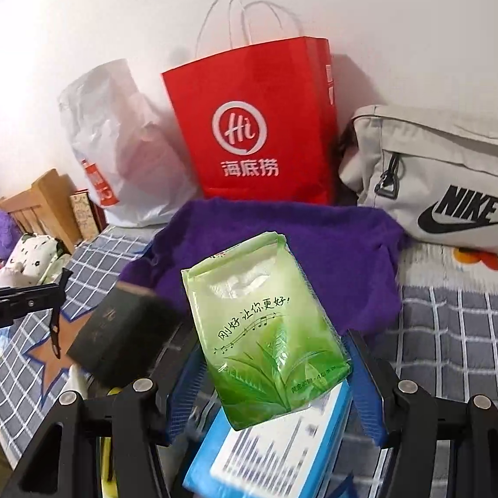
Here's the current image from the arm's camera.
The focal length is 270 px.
Q1. Width across the green tissue pack at (x=271, y=344), please. I need it in m. No need to be exact.
A1. approx. 0.05 m

Q2. Which is nearest the camera out of the green tissue pack at (x=271, y=344) and the purple towel at (x=346, y=249)?
A2. the green tissue pack

